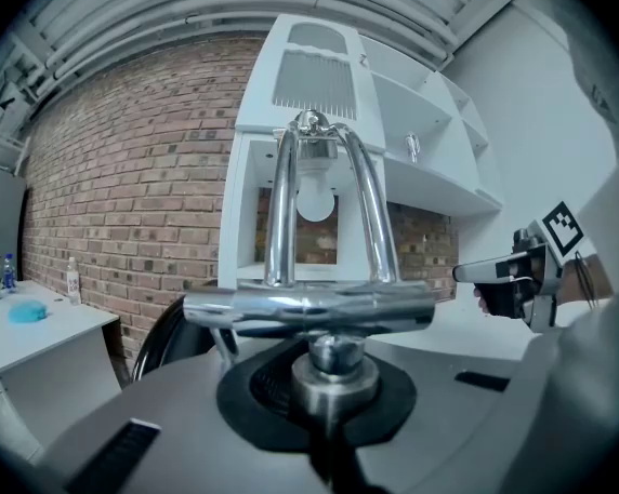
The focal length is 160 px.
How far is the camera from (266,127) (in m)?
0.241

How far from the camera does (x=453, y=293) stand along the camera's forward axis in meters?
0.731

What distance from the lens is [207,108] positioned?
49.5 centimetres

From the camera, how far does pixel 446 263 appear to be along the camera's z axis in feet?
2.389

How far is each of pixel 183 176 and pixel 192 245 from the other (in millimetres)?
263

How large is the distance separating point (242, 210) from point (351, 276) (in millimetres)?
222

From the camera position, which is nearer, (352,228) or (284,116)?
(284,116)

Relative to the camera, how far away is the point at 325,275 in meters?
0.275

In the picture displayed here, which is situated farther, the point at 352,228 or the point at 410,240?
the point at 410,240

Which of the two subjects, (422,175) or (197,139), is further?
(197,139)

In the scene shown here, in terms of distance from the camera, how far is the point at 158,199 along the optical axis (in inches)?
18.05

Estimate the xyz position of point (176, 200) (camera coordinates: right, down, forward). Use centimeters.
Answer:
(-47.4, -16.6, 47.5)

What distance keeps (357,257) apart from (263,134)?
1.064ft

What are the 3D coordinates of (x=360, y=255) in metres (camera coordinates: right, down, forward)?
(0.116, 0.020, 0.360)

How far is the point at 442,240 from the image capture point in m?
0.723

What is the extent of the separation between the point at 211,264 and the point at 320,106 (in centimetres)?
54.3

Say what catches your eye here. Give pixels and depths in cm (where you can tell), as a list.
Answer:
- bulb (315, 203): 15.6 cm
- chrome crossbar (308, 307)
- post (324, 372)

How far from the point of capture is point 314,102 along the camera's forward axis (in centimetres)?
26.6
